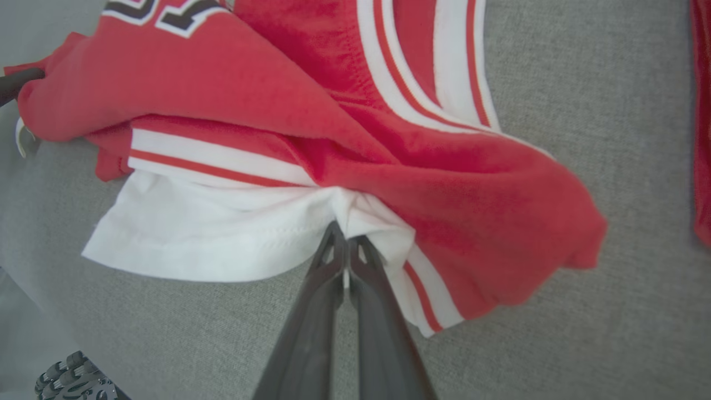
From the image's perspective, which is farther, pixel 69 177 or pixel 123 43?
pixel 69 177

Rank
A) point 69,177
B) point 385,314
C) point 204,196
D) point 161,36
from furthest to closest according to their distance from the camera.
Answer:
point 69,177, point 204,196, point 161,36, point 385,314

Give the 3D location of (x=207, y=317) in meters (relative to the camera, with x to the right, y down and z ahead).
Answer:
(-0.071, 0.058, 0.130)

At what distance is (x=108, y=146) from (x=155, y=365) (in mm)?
127

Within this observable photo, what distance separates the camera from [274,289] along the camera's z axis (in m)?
0.121

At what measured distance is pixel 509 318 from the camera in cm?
9.4

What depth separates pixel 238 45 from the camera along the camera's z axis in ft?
0.276

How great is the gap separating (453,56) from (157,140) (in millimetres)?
133

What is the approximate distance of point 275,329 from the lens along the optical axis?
0.388 ft

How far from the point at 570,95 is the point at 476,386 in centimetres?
11.3

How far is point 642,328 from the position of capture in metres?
0.082

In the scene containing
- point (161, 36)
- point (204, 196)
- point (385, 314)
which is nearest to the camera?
point (385, 314)

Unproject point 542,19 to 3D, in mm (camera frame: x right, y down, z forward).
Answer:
(80, -77, 112)

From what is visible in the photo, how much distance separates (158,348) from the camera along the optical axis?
139 millimetres

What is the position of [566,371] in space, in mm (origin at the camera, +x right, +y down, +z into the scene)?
(70, 57, 86)

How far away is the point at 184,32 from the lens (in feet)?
0.279

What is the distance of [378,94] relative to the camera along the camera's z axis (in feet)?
0.359

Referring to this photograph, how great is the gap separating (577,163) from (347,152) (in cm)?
8.3

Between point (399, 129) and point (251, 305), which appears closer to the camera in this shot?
point (399, 129)

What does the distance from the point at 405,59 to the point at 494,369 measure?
124mm

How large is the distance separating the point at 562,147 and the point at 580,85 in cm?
2.7

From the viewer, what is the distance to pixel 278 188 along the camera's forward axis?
0.351ft

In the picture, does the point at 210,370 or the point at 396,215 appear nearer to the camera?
the point at 396,215
